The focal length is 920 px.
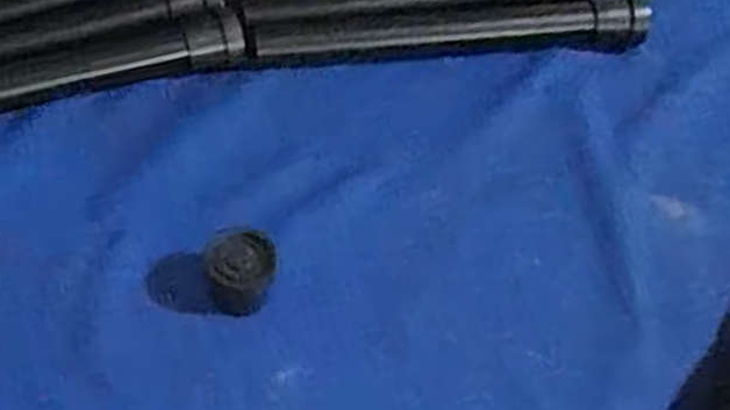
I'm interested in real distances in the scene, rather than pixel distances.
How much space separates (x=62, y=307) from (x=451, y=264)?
0.201 m

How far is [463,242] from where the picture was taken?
50.3 centimetres

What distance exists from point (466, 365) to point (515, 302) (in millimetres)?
47

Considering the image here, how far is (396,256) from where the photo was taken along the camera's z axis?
49.3 centimetres

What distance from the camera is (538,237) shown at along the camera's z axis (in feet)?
1.682

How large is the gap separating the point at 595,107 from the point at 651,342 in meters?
0.158

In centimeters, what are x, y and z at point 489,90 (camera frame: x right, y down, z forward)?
(7.4, -6.9, 56.5)

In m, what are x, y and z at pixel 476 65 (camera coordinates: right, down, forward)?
(0.067, -0.086, 0.576)

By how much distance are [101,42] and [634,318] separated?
33.0cm

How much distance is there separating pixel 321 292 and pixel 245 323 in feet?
0.142

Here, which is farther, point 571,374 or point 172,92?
point 172,92

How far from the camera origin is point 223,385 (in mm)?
430

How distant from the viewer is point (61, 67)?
0.516 m

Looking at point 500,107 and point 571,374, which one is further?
point 500,107

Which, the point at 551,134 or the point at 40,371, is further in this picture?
the point at 551,134

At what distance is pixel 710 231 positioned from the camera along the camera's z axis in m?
0.528

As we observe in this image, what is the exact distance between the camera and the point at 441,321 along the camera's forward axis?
18.63 inches

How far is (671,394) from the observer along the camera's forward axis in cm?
45.7

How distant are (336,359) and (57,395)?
13.3 cm

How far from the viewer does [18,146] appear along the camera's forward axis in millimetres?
488

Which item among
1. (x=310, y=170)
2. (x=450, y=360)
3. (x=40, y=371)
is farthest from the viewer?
(x=310, y=170)

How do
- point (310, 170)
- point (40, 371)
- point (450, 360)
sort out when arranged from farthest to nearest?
point (310, 170) > point (450, 360) > point (40, 371)

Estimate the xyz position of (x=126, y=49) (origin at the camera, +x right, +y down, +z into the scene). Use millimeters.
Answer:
(-140, -91, 529)
